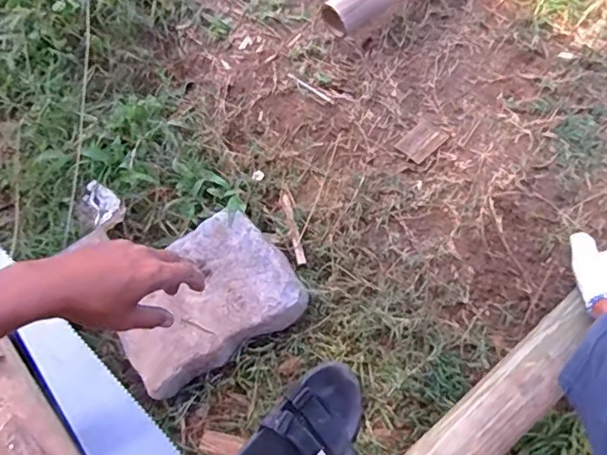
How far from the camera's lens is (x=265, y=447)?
706 millimetres

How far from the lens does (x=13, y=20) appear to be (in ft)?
3.340

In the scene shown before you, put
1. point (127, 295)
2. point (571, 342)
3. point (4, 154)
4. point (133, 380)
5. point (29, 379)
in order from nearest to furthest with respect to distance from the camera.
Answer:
1. point (127, 295)
2. point (571, 342)
3. point (29, 379)
4. point (133, 380)
5. point (4, 154)

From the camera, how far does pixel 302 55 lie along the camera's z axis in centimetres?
89.9

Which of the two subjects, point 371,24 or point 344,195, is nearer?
point 344,195

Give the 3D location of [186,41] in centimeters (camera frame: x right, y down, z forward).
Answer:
(-21.5, -34.2, 96.7)

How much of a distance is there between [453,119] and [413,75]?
4.10 inches

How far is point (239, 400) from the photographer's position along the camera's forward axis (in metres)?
0.764

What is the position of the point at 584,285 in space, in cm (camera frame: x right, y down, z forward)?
(31.3, 6.4, 58.5)

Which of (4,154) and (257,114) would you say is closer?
(257,114)

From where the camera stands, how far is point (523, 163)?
77.6cm

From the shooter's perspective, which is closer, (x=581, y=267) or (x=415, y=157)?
(x=581, y=267)

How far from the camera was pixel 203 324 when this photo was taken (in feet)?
2.406

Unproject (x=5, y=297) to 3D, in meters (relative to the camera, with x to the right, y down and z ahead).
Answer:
(-0.230, 0.054, 0.407)

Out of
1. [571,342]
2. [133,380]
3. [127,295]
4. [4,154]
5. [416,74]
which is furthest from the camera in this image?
[4,154]

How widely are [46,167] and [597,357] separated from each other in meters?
0.868

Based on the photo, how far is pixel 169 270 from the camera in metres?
0.514

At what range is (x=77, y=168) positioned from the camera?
89.9 centimetres

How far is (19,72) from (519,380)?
100.8 cm

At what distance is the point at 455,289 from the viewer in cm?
72.9

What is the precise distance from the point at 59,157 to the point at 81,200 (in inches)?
3.28

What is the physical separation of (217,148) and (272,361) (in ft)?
1.188

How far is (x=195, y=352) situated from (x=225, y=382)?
76 mm
